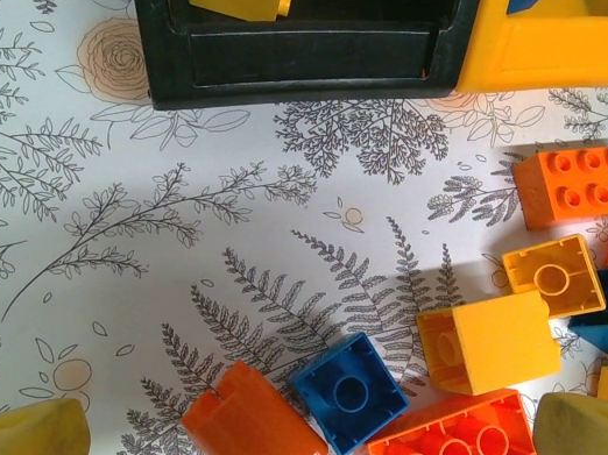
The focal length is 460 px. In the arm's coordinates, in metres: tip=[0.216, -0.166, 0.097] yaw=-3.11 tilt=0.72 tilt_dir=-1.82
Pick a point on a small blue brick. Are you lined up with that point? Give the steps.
Small blue brick: at (350, 392)
Where the gripper would land, going straight down: (269, 395)
Gap right in the picture ≈ 0.030 m
Gap up in the picture ≈ 0.000 m
Picture right, in the arm's axes = (cos(yaw), sin(yaw)) = (cos(-3.11), sin(-3.11)) = (-1.000, -0.032)
Picture up, in the arm's axes = (-sin(yaw), cos(yaw)) = (0.032, -1.000)
Move = gap right × picture right + gap up × picture up = 0.030 × (-1.000, -0.032) + 0.000 × (0.032, -1.000) = (-0.030, -0.001) m
New position = tip + move = (0.216, -0.166) + (-0.030, -0.001) = (0.186, -0.167) m
Length of the move = √((-0.030)² + (-0.001)²) = 0.030 m
Lined up (within 0.02 m)? 0.030 ≥ 0.02, so no
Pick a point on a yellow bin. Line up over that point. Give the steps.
Yellow bin: at (598, 32)
Where the gripper would land, going straight down: (269, 395)
Gap right in the picture ≈ 0.134 m
Gap up in the picture ≈ 0.142 m
Picture right, in the arm's axes = (cos(yaw), sin(yaw)) = (cos(-3.11), sin(-3.11)) = (-1.000, -0.032)
Picture up, in the arm's axes = (-sin(yaw), cos(yaw)) = (0.032, -1.000)
Move = gap right × picture right + gap up × picture up = 0.134 × (-1.000, -0.032) + 0.142 × (0.032, -1.000) = (-0.129, -0.146) m
New position = tip + move = (0.216, -0.166) + (-0.129, -0.146) = (0.087, -0.312) m
Length of the move = √((-0.129)² + (-0.146)²) = 0.195 m
Lined up before the move (within 0.02 m)? 0.195 ≥ 0.02, so no
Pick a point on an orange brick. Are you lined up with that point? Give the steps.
Orange brick: at (564, 186)
Where the gripper would land, going straight down: (269, 395)
Gap right in the picture ≈ 0.132 m
Gap up in the picture ≈ 0.084 m
Picture right, in the arm's axes = (cos(yaw), sin(yaw)) = (cos(-3.11), sin(-3.11)) = (-1.000, -0.032)
Picture up, in the arm's axes = (-sin(yaw), cos(yaw)) = (0.032, -1.000)
Move = gap right × picture right + gap up × picture up = 0.132 × (-1.000, -0.032) + 0.084 × (0.032, -1.000) = (-0.129, -0.088) m
New position = tip + move = (0.216, -0.166) + (-0.129, -0.088) = (0.087, -0.254) m
Length of the move = √((-0.129)² + (-0.088)²) = 0.156 m
Lined up (within 0.02 m)? 0.156 ≥ 0.02, so no
